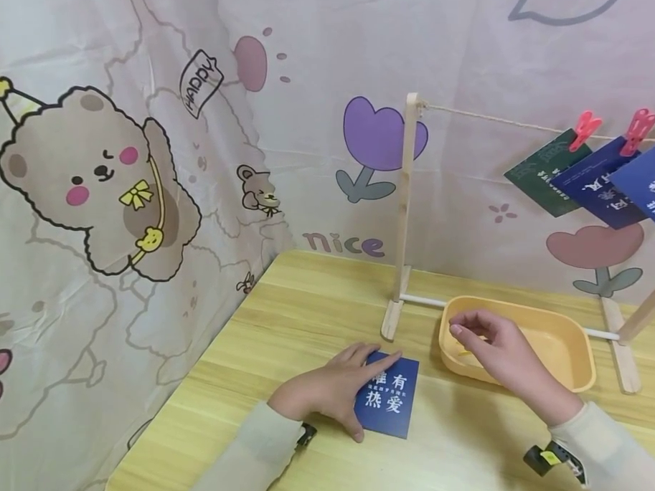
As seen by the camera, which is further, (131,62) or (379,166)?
(379,166)

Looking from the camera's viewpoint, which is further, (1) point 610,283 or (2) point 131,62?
(1) point 610,283

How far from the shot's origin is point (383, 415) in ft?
1.737

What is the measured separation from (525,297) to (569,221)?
22.2 cm

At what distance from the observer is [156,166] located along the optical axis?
0.499m

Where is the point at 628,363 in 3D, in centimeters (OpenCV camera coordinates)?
(53.0, 23.2, 53.3)

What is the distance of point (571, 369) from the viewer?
0.539 meters

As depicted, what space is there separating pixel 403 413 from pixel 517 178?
1.434 feet

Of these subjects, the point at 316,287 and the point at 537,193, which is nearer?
the point at 537,193

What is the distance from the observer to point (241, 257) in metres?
0.729

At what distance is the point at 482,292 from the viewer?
2.234ft

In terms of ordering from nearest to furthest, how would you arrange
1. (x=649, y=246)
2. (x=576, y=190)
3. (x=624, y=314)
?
(x=576, y=190) → (x=649, y=246) → (x=624, y=314)

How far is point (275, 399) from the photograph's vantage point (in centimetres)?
47.3

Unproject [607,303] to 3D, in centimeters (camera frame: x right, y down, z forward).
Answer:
(57.3, 13.1, 62.3)

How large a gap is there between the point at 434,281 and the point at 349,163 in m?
0.352

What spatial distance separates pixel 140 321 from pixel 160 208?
18.9 centimetres

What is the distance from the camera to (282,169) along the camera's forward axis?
0.668 meters

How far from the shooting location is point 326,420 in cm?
54.1

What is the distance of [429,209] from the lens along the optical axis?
0.631 metres

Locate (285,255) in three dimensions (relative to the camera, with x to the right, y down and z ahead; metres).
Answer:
(-0.103, 0.028, 0.858)

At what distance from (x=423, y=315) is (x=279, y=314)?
0.302 m

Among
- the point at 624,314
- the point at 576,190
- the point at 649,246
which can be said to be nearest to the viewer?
the point at 576,190

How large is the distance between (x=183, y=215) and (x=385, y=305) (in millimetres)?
424
